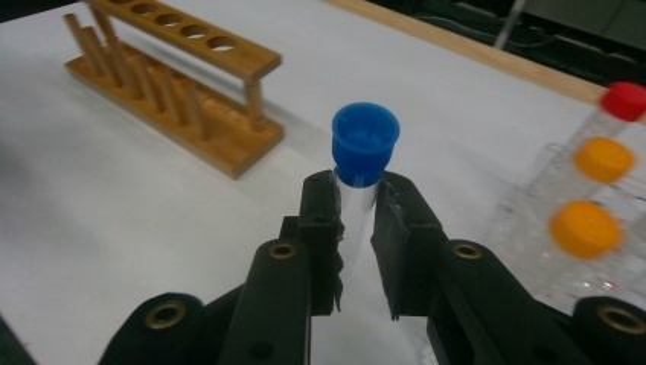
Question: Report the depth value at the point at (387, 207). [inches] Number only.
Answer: 3.4

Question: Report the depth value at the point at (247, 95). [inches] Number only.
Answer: 10.4

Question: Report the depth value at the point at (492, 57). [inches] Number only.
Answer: 18.7

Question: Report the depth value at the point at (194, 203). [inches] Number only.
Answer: 10.3

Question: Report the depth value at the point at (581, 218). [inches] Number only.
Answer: 4.8

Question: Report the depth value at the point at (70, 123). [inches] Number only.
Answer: 12.2

